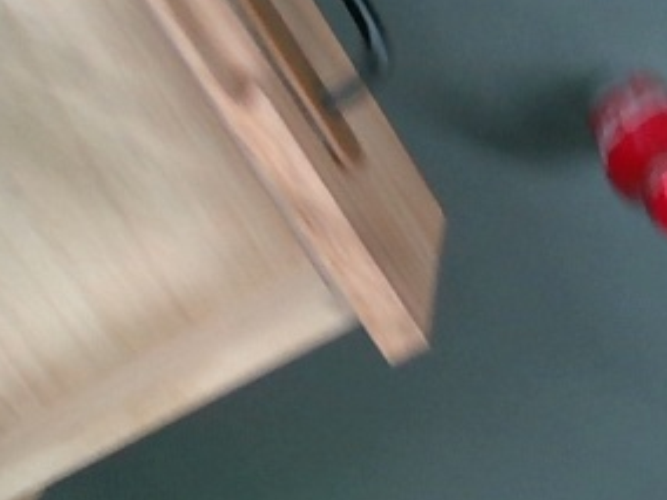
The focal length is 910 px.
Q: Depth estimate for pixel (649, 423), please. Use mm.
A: 610 mm
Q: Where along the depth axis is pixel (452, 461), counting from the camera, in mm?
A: 647 mm
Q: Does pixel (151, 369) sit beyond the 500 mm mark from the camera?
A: nope
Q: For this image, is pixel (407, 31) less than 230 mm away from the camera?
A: nope
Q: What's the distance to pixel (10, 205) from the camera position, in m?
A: 0.367 m
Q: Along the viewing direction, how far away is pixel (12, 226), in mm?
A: 370 mm
